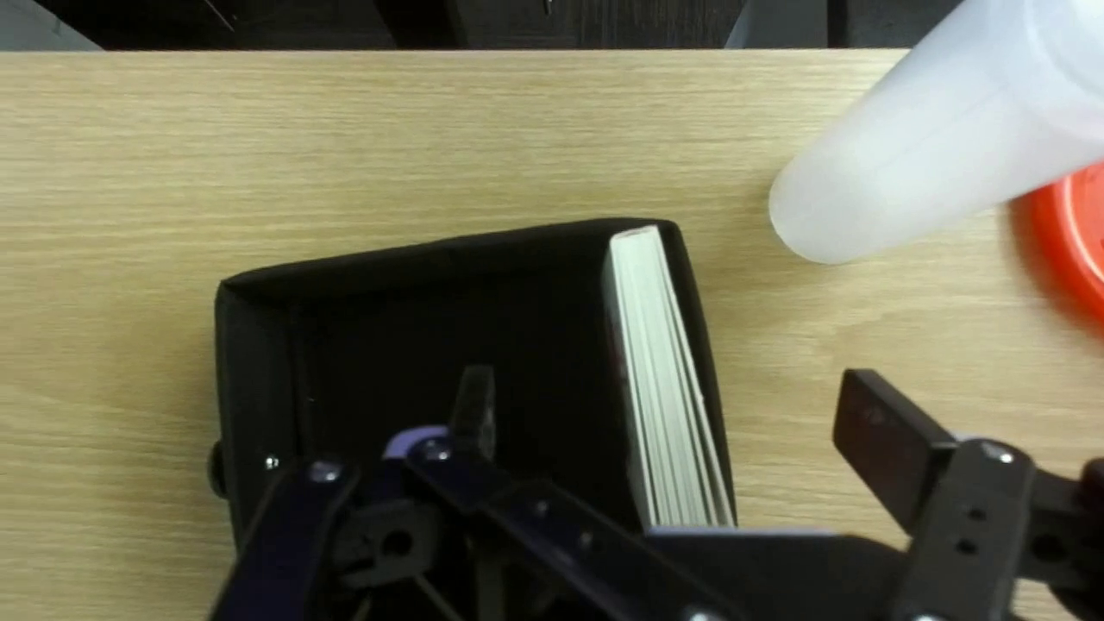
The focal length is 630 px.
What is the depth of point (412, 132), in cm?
29.3
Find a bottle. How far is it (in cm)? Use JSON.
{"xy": [975, 123], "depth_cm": 15.4}
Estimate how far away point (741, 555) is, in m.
0.091
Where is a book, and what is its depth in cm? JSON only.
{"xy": [676, 479], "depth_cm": 17.2}
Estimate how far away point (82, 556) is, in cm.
28.7
